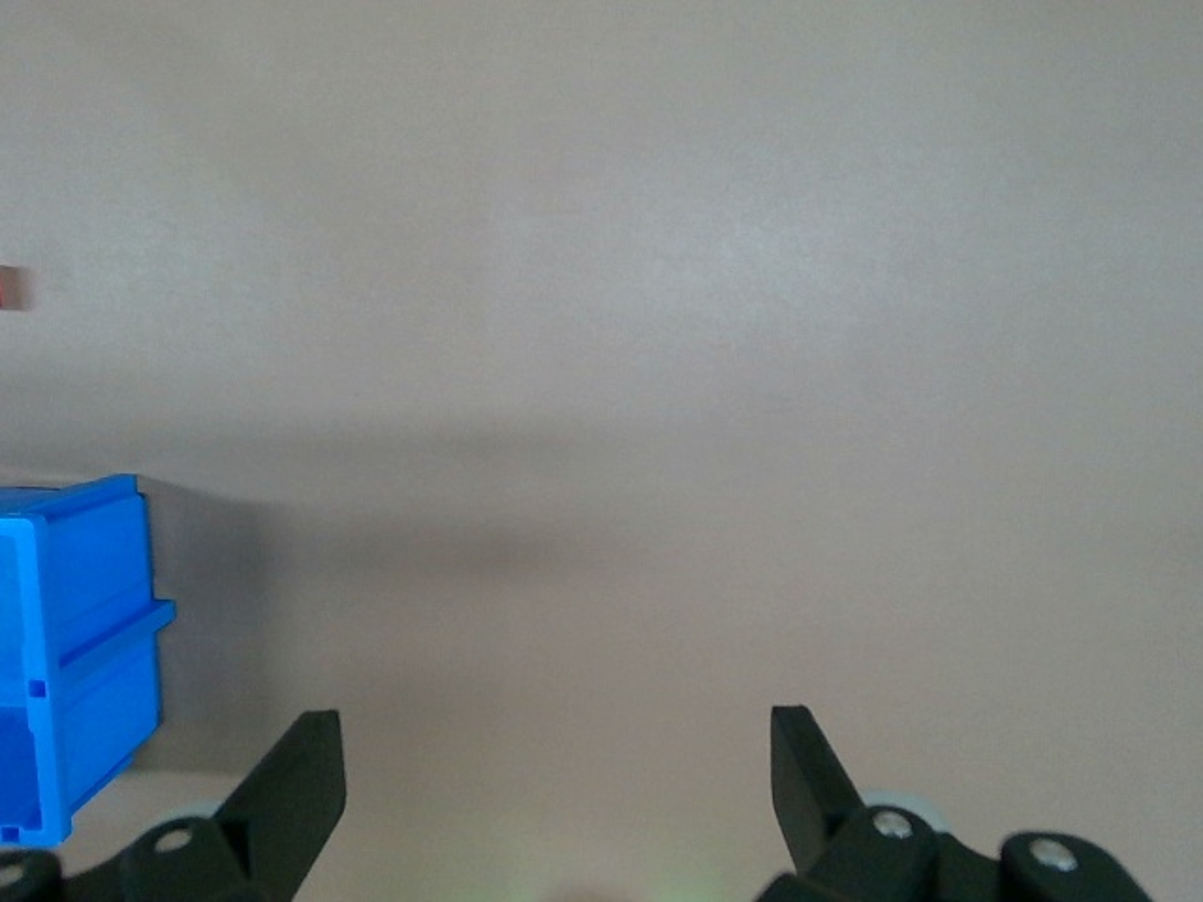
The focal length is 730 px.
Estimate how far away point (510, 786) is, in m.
0.678
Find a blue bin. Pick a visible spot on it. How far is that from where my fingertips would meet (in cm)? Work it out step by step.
Where the fingertips would meet: at (558, 718), depth ≈ 16.4 cm
Blue bin: at (81, 615), depth ≈ 55.2 cm
Forward = object depth - fingertip depth = 55.2 - 16.4 = 38.8 cm
Right of the fingertips ≈ -39.1 cm
Down from the fingertips ≈ 6.4 cm
Distance = √(forward² + right² + down²) = √(38.8² + (-39.1)² + 6.4²) = 55.5 cm
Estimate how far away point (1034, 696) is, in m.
0.651
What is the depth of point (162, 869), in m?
0.097
